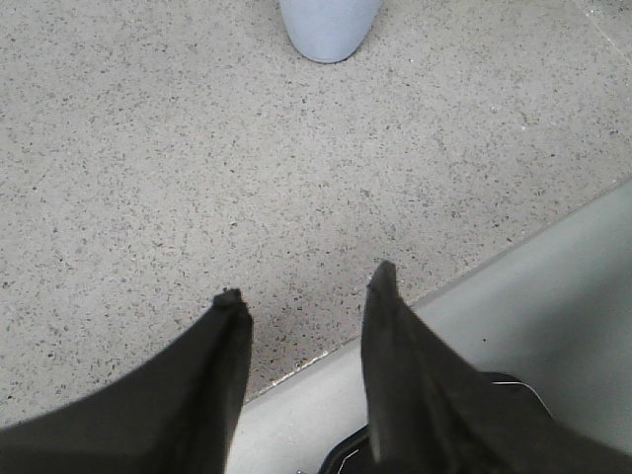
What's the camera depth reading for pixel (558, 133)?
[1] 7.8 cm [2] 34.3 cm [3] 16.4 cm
[2] 34.3 cm
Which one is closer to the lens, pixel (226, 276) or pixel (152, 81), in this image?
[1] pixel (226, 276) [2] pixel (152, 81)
[1] pixel (226, 276)
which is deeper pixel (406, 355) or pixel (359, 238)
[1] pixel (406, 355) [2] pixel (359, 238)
[2] pixel (359, 238)
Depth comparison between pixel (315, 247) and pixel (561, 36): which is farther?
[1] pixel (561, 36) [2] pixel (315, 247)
[1] pixel (561, 36)
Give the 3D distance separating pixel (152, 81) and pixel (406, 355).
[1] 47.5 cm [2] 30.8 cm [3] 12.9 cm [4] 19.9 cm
[2] 30.8 cm
